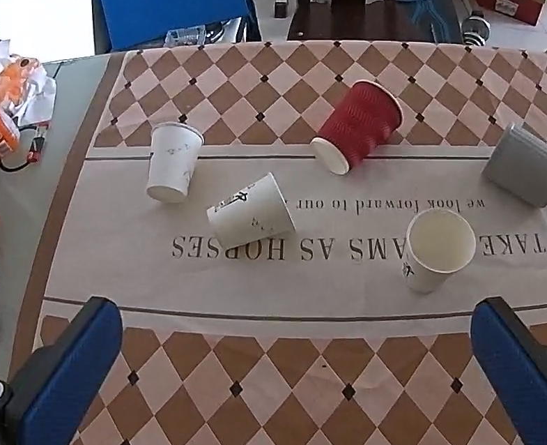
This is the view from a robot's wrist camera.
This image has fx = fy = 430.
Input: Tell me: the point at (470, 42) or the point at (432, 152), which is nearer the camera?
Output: the point at (432, 152)
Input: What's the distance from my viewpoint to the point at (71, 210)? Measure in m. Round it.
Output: 0.57 metres
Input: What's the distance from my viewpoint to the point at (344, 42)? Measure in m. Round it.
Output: 0.69 metres
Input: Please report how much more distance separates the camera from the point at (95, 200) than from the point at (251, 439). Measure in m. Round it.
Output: 0.16 metres
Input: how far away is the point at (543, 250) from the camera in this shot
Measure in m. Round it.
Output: 0.48 metres
